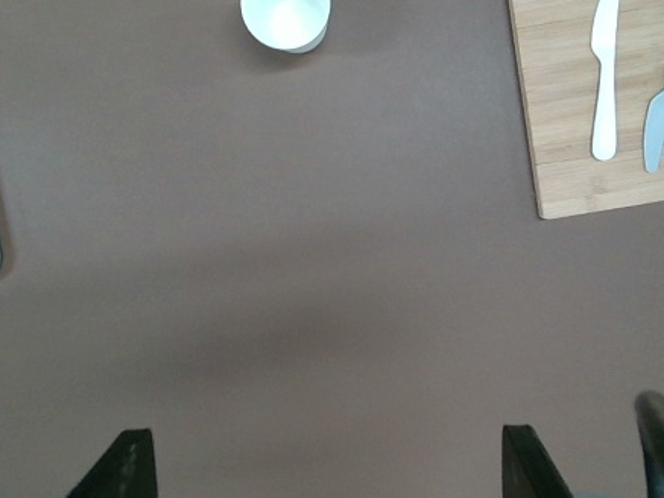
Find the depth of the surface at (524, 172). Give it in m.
0.571
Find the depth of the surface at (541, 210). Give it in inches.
22.2
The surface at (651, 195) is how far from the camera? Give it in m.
0.551
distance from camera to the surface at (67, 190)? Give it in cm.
61.4
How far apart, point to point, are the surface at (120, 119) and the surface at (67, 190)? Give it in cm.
9.3
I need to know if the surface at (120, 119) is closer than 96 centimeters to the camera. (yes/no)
Yes.
